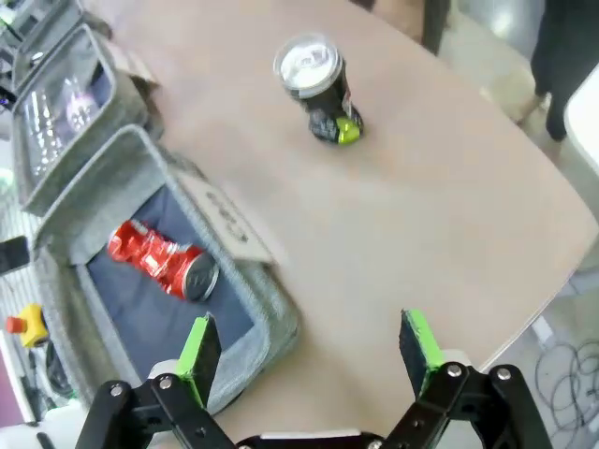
distance from camera to the tabletop at 449,216 - 0.313 metres.
less depth (the red can at 161,260 vs the black can at 318,89) - The black can.
the point at 104,321 depth estimate - 0.362 metres.
nearer the camera, the point at 56,238 or the Can basket at 271,317 - The Can basket at 271,317.
the point at 148,42 vs the point at 111,196 nearer - The point at 111,196.
the point at 169,19/the point at 440,342 farther from lens - The point at 169,19.
